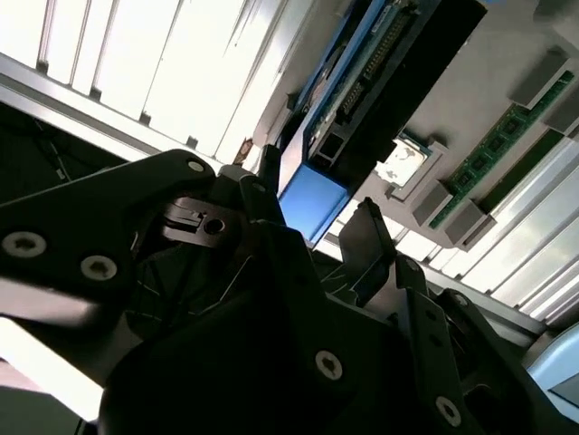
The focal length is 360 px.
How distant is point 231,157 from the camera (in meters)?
0.30

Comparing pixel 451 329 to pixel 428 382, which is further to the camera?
pixel 451 329

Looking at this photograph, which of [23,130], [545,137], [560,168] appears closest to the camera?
[545,137]

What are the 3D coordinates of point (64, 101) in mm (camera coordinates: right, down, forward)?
(-173, -89, 274)

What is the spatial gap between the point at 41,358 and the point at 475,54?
0.29 meters

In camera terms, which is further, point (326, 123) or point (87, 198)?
point (326, 123)

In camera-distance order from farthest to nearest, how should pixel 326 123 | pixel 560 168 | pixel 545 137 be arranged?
pixel 560 168, pixel 545 137, pixel 326 123

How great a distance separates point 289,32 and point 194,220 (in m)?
0.20

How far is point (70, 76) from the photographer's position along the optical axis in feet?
0.87

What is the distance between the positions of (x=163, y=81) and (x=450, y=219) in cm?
25.9

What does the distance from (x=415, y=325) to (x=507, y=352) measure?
0.121ft

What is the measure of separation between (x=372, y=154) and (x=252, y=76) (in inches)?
6.67

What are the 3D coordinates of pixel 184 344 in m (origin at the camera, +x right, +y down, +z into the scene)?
(-0.019, 0.024, 0.065)

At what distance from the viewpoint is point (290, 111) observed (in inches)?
9.86

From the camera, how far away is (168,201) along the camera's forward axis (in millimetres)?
93

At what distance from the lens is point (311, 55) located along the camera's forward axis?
0.25 meters

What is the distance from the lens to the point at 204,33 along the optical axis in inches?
9.83

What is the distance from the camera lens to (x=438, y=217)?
28.4 centimetres

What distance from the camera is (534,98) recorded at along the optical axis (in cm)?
23.6

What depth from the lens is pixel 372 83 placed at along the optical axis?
0.12m

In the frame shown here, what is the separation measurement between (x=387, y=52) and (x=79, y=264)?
10.4cm

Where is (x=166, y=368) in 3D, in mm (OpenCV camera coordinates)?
(-21, 26, 60)
